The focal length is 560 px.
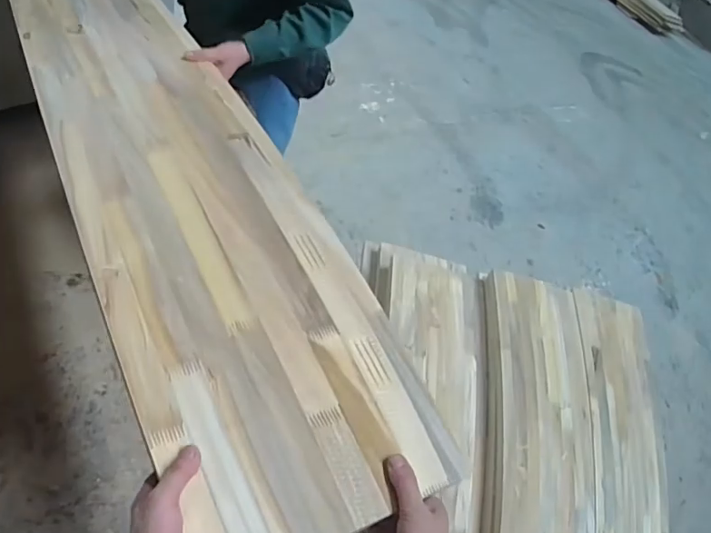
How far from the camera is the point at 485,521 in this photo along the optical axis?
1229 mm

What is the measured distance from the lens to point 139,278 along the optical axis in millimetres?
585

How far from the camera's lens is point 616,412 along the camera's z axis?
1486mm

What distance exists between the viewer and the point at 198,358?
1.780ft

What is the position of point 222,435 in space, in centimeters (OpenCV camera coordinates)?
(-12.3, 16.1, 49.9)

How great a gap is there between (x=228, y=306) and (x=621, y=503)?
1.290 meters

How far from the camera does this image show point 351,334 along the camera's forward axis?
0.617 m

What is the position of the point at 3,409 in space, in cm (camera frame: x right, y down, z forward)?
(-104.6, 43.2, 139.5)

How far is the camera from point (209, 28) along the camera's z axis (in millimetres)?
1053

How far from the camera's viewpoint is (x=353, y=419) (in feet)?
1.810

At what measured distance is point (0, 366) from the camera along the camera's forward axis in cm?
146.1

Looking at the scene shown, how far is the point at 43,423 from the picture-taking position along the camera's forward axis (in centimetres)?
140.0

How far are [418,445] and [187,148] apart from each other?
0.493 metres

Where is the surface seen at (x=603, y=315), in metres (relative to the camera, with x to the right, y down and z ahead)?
(0.832, 0.132, 1.698)
